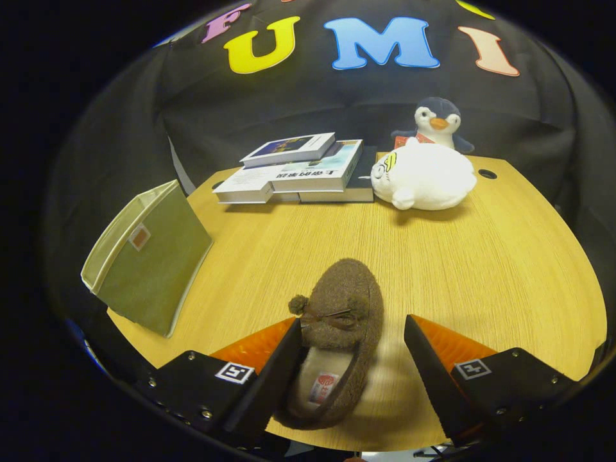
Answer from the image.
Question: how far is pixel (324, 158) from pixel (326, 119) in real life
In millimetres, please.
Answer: 313 mm

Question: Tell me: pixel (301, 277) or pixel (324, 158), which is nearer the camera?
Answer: pixel (301, 277)

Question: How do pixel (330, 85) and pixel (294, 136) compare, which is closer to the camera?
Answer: pixel (330, 85)

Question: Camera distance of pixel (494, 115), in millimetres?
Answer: 364 mm

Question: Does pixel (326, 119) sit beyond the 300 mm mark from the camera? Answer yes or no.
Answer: yes

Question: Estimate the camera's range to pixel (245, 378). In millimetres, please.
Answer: 63 mm

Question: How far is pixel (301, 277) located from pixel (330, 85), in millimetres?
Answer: 689 mm

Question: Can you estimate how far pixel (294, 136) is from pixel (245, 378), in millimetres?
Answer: 822 mm

